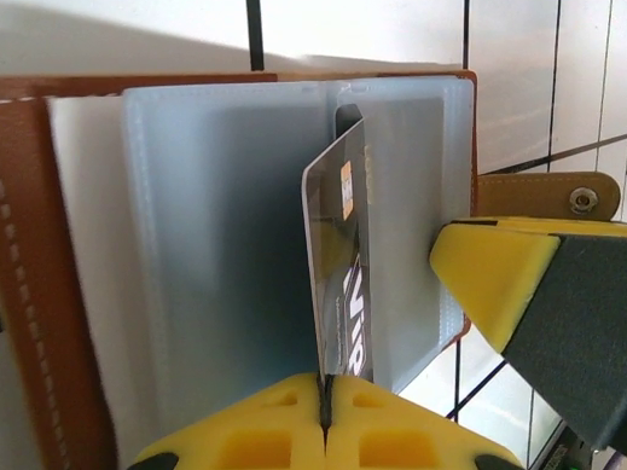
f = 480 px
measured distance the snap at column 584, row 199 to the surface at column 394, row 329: 9.1 centimeters
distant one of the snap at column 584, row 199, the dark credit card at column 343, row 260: the snap
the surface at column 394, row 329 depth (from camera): 14.5 centimeters
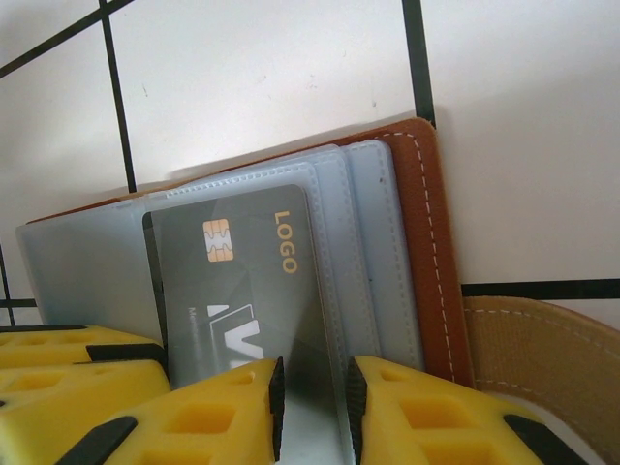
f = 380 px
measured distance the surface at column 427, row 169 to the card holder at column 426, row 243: 1.6 centimeters
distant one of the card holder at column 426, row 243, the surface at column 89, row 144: the surface at column 89, row 144
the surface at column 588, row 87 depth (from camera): 7.1 centimeters
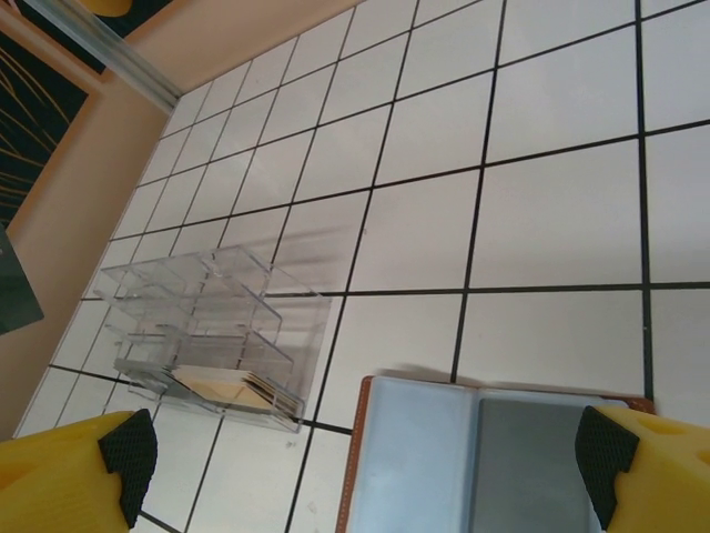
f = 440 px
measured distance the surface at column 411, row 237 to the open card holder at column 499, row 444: 16.2 centimeters
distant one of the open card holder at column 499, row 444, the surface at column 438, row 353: the surface at column 438, row 353
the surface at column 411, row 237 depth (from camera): 33.3 centimeters
